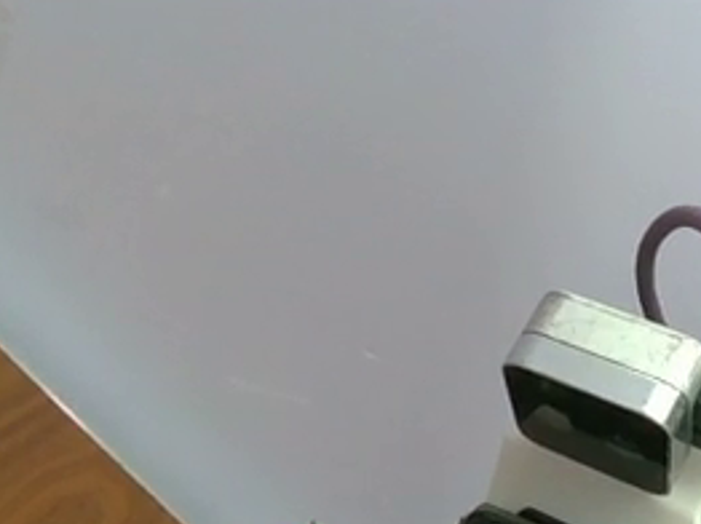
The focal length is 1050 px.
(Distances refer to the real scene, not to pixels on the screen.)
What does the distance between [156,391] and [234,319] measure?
0.279 feet

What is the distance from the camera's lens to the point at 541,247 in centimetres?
71.4

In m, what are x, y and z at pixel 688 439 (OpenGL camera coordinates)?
(0.078, -0.041, -0.233)

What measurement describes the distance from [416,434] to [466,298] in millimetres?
108

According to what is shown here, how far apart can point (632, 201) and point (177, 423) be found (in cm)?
37.0

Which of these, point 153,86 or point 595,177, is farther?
point 153,86

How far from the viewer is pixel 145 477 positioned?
0.796 m

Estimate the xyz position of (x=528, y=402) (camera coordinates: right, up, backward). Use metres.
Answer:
(0.042, -0.033, -0.241)

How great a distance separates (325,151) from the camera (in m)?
0.738

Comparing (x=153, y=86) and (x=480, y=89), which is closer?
(x=480, y=89)

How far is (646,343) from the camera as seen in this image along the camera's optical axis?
22.6cm

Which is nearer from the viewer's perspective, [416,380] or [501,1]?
[501,1]

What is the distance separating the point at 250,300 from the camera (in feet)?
2.510

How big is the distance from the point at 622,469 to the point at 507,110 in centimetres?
49.0

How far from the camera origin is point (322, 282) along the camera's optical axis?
0.751 meters

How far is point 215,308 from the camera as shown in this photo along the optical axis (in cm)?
77.2

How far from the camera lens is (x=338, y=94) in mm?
731

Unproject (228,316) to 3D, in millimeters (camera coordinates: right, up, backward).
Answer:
(-87, -41, -770)

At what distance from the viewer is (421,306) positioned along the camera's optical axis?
738mm

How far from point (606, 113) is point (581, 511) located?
1.584ft

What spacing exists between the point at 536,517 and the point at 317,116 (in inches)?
20.15
